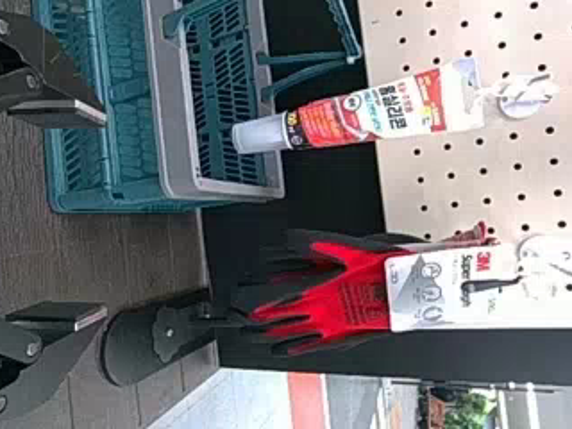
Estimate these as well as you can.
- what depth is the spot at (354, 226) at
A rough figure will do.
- about 462 mm
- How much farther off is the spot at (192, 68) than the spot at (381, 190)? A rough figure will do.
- about 87 mm
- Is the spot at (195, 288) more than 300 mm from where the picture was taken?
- yes
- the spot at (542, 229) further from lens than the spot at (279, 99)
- no
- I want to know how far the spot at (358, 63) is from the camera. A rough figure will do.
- about 441 mm
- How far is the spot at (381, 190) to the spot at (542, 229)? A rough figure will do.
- about 153 mm
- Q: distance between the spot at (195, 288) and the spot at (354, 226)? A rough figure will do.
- about 240 mm
